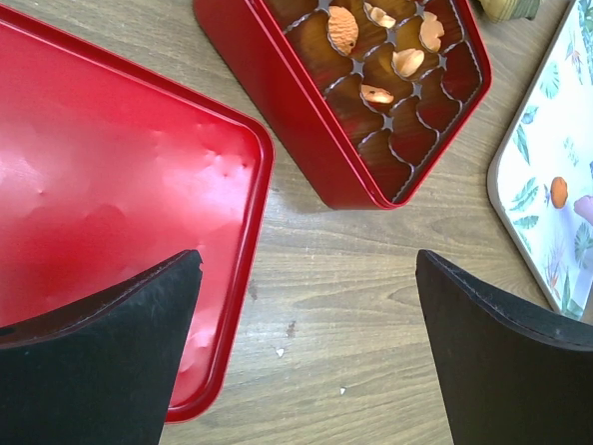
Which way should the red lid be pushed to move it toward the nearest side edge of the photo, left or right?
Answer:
Left.
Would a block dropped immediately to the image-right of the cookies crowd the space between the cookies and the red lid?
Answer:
No.
